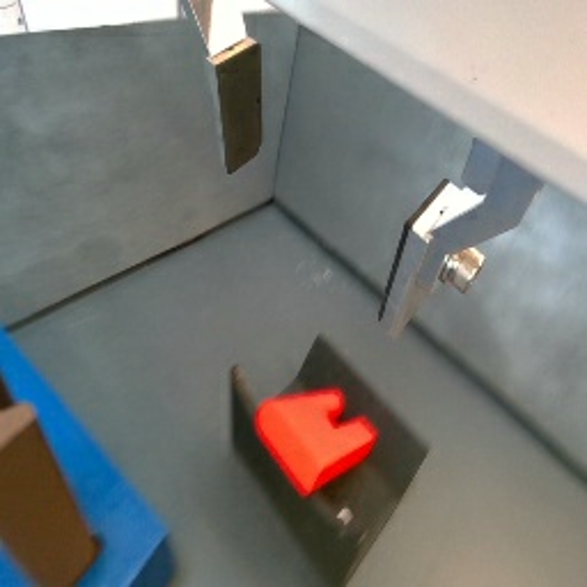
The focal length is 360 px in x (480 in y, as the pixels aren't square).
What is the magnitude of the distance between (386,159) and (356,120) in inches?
2.59

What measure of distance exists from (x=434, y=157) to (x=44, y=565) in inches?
17.72

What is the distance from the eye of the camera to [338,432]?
0.26 metres

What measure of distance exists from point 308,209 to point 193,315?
19.9cm

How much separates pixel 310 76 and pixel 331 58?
35 millimetres

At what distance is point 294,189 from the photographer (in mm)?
513

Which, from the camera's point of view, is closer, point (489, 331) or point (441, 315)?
point (489, 331)

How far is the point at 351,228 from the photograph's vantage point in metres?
0.46

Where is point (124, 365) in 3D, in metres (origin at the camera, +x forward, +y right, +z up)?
(0.342, -0.155, -0.050)

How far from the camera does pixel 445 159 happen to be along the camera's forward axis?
42.2cm

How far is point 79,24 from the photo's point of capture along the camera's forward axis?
81.5 centimetres

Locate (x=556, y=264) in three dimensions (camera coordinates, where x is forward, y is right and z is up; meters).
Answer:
(0.353, 0.267, 0.023)

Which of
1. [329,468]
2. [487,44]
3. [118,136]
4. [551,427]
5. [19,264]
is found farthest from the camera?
[118,136]

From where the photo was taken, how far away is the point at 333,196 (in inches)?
18.93

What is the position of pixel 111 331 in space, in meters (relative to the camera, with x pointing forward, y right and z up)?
(0.364, -0.179, -0.027)

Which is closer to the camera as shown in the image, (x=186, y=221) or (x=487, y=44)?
(x=487, y=44)

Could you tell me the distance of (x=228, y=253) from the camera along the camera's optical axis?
0.46 meters

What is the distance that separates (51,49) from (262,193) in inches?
10.66

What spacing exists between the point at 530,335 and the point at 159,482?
357 mm

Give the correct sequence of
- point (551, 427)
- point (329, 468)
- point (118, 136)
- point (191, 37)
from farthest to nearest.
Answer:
point (191, 37) > point (118, 136) > point (551, 427) > point (329, 468)

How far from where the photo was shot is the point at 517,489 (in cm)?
30.6

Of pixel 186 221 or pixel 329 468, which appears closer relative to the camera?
pixel 329 468

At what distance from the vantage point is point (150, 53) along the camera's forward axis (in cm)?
43.8
